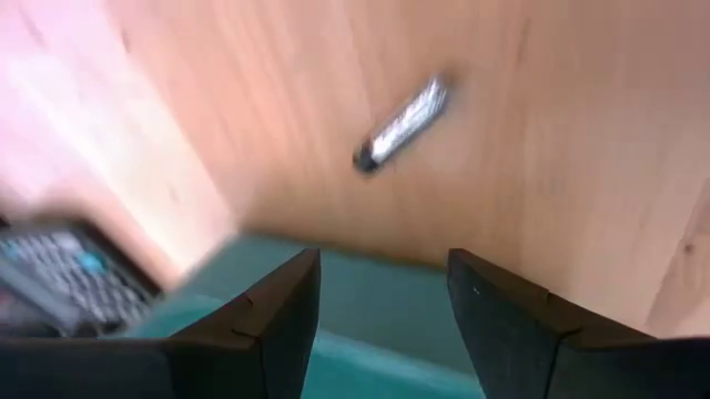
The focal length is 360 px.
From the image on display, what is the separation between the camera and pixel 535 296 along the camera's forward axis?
7.2cm

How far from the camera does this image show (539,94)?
101 mm

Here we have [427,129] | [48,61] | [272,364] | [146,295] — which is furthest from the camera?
[146,295]

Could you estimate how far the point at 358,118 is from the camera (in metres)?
0.128

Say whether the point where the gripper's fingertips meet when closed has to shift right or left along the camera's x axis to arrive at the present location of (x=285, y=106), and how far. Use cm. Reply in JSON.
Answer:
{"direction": "left", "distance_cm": 3.8}

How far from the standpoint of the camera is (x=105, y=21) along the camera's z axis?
14.1cm

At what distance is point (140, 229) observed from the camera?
269 millimetres

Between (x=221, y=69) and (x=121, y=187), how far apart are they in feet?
0.492

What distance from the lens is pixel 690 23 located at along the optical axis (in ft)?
0.259

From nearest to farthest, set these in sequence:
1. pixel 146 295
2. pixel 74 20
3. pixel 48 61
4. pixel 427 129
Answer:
pixel 427 129, pixel 74 20, pixel 48 61, pixel 146 295

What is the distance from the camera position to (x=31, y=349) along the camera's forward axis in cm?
3.5

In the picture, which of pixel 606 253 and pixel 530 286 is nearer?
pixel 530 286

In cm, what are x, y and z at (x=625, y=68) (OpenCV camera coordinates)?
(6.7, -3.4, 8.9)

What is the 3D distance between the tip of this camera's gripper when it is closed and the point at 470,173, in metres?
0.046

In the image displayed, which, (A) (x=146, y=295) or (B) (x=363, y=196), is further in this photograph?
(A) (x=146, y=295)

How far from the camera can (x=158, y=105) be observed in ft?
0.540

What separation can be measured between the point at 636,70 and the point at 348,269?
0.128 m

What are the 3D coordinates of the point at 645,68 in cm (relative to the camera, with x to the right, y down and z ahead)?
(7.1, -3.3, 8.7)

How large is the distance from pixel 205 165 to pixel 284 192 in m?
0.045

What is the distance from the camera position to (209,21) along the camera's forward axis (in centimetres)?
12.4

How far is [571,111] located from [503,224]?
51mm

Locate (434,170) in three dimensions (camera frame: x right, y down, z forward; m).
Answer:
(0.028, -0.012, 0.132)

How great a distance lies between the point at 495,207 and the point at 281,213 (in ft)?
0.346

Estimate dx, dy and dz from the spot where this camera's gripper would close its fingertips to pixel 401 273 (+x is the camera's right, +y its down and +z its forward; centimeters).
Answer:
(1.0, 1.3, 5.7)

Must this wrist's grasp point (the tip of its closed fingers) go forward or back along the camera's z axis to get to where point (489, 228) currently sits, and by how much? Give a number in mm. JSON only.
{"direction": "forward", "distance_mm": 32}

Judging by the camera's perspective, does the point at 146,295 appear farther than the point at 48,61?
Yes

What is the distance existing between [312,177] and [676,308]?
0.499ft
